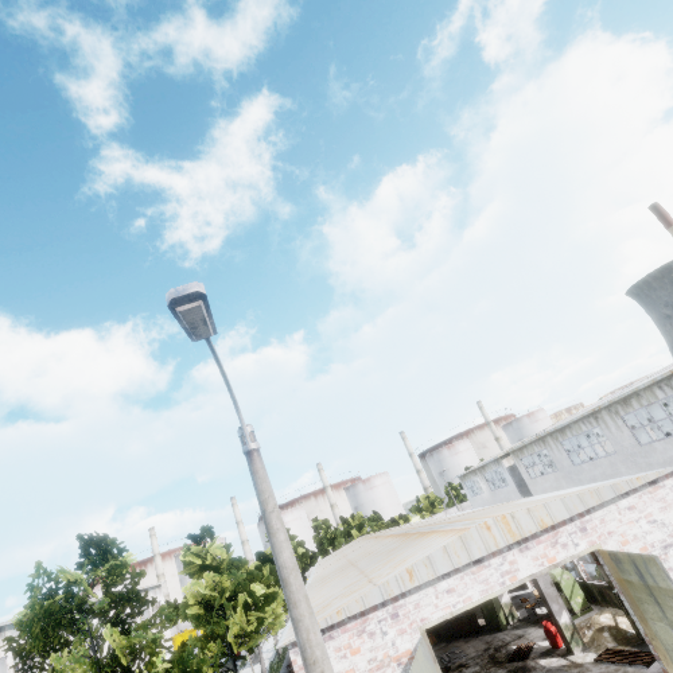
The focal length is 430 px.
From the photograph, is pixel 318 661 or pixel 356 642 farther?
pixel 356 642

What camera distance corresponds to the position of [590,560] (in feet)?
88.6

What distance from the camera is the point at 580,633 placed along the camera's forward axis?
55.9 ft

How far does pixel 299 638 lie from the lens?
5.66 m

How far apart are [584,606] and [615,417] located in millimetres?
13773

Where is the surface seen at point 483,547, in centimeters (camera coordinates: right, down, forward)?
(412, 597, 1208)

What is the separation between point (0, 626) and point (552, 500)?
36.8m

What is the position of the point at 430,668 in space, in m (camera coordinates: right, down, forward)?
(2.23, 8.02, 10.24)

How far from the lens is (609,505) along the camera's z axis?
42.3 ft

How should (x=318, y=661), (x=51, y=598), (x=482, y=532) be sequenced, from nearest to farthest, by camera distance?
(x=318, y=661), (x=51, y=598), (x=482, y=532)

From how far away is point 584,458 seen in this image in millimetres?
44133

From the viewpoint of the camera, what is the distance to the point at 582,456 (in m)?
44.2

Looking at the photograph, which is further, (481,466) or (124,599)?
(481,466)

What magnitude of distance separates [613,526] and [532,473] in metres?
33.8

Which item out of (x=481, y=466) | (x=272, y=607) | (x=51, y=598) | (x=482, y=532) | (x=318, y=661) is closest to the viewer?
(x=318, y=661)

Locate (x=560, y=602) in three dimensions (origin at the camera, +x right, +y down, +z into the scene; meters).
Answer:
(8.54, 10.23, 16.47)

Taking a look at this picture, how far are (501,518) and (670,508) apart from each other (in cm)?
519

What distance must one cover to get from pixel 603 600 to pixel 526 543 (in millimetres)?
10525

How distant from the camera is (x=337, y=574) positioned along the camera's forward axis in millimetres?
21877

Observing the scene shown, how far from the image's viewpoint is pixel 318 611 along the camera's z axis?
12999 millimetres

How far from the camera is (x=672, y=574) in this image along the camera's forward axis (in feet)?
39.8

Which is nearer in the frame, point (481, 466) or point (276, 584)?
point (276, 584)

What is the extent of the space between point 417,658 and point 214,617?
1642cm
